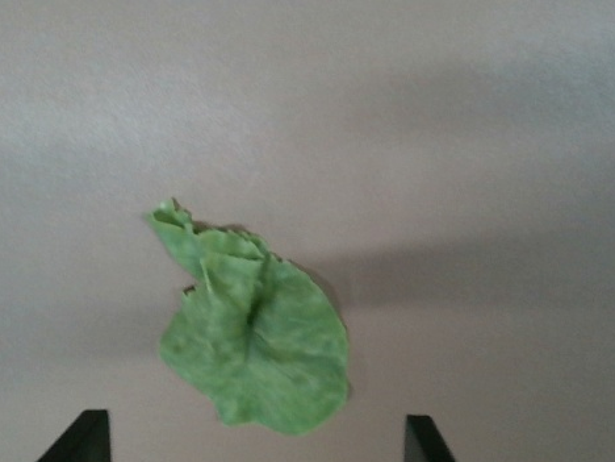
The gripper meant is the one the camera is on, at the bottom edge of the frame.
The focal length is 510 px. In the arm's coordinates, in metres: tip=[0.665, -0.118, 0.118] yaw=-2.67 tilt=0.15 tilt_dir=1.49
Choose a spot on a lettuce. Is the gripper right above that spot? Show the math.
Lettuce: pixel (252, 336)
Spot straight below the gripper: (287, 317)
Offset right in the image ≈ -0.020 m
Offset up in the image ≈ -0.011 m
Image right, in the arm's axes = (cos(yaw), sin(yaw)) = (cos(-2.67), sin(-2.67)) = (-0.891, -0.454)
Image up, in the arm's axes = (-sin(yaw), cos(yaw)) = (0.454, -0.891)
Move = offset right · image right + offset up · image up = -0.020 · (-0.891, -0.454) + (-0.011) · (0.454, -0.891) = (0.013, 0.019) m
New position = tip + move = (0.665, -0.118) + (0.013, 0.019) = (0.678, -0.099) m
Distance to move = √(0.013² + 0.019²) = 0.023 m
Lined up (within 0.02 m)? 0.023 ≥ 0.02, so no
